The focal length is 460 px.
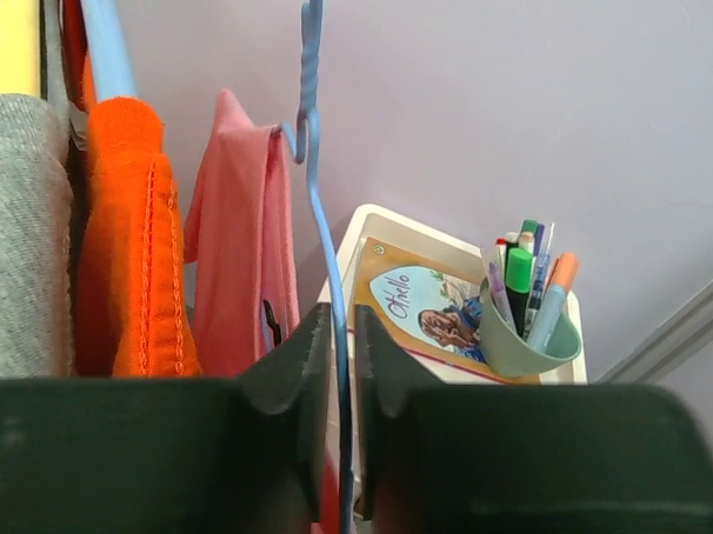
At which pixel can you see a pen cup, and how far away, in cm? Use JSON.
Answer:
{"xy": [525, 334], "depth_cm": 41.8}

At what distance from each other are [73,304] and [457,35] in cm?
39.9

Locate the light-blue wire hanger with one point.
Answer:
(314, 157)

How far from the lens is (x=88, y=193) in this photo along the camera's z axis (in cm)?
12.4

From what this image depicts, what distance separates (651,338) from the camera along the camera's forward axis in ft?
1.81

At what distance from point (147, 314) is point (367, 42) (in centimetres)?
39.7

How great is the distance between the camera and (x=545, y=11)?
1.268 ft

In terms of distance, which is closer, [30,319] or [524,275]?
[30,319]

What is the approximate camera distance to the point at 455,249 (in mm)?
513

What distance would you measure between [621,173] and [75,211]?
18.71 inches

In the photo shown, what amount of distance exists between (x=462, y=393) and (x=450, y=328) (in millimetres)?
431

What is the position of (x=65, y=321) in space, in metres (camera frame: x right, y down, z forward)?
(-0.065, 0.012, 0.102)

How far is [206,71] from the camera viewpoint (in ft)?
1.56

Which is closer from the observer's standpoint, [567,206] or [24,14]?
[24,14]

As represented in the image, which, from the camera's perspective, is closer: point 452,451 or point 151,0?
point 452,451

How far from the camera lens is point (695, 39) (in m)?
0.38

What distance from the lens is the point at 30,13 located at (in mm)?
136

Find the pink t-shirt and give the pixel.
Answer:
(237, 240)

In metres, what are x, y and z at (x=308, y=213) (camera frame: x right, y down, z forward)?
(-0.056, -0.063, 0.540)

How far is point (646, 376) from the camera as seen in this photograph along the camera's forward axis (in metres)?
0.56
